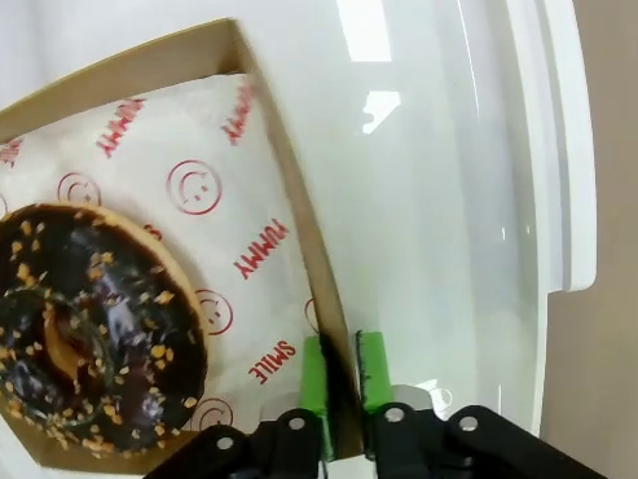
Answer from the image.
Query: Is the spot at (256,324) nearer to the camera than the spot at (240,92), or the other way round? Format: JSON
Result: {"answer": "spot at (240,92)"}
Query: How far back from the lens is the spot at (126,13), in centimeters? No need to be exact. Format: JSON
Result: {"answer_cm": 12}
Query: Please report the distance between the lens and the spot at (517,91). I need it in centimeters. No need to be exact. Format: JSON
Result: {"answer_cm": 12}
